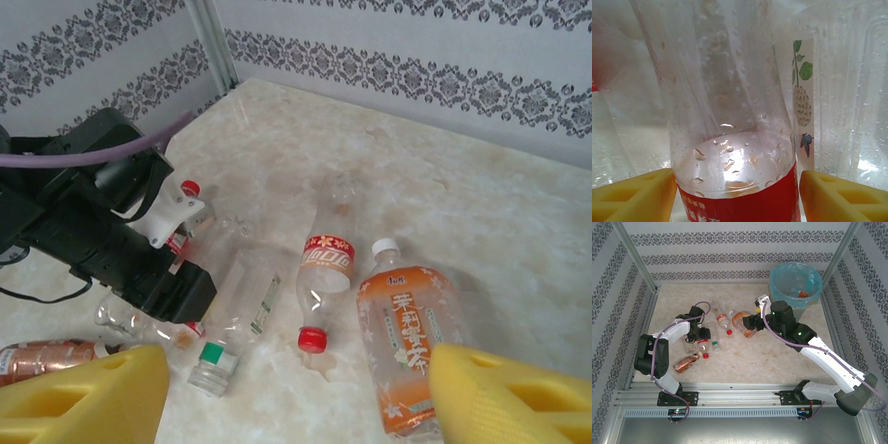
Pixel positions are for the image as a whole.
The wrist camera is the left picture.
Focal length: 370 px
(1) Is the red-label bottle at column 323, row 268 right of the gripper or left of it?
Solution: right
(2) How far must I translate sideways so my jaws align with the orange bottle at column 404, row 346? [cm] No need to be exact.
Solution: right by 10 centimeters
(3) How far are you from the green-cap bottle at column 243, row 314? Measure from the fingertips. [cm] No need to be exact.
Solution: 32 centimeters
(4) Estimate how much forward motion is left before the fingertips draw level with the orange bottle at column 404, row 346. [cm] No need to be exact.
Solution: 17 centimeters
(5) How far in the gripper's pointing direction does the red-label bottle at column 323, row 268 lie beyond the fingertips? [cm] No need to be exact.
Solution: 28 centimeters
